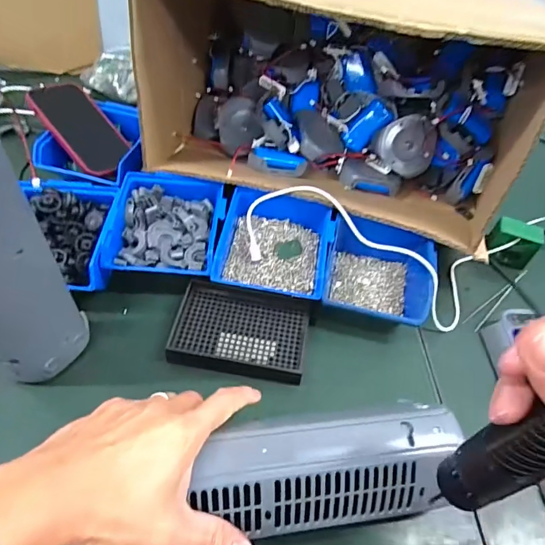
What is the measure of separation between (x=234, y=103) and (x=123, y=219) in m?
0.231

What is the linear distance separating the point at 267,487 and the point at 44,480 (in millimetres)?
142

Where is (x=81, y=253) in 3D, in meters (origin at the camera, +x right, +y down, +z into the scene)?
(-0.200, -0.020, 0.453)

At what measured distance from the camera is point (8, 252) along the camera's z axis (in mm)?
304

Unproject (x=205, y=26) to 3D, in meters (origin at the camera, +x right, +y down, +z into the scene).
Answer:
(-0.094, -0.346, 0.610)

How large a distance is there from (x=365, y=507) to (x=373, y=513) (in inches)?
0.42

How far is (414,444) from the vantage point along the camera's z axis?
0.320 m

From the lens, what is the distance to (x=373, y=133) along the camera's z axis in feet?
1.876

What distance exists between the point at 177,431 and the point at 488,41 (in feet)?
1.274

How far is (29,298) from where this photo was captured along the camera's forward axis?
1.116 feet

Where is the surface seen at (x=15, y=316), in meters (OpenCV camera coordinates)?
(-0.206, 0.035, 0.346)

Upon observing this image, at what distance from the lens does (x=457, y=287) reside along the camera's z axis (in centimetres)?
53.0

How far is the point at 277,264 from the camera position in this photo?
50.5 centimetres

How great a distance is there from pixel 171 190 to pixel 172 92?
0.131 m

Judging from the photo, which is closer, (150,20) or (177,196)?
(150,20)

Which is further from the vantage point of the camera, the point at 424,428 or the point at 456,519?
the point at 456,519

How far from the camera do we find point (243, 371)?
432 millimetres

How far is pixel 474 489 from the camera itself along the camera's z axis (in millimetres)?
253

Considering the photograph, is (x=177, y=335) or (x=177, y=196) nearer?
(x=177, y=335)

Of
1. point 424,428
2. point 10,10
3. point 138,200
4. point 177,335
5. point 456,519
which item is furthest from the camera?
point 10,10

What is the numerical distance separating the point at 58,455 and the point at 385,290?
0.366 meters

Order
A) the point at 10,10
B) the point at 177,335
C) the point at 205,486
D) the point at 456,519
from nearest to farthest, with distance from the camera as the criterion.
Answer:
the point at 205,486, the point at 456,519, the point at 177,335, the point at 10,10

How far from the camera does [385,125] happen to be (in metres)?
0.567
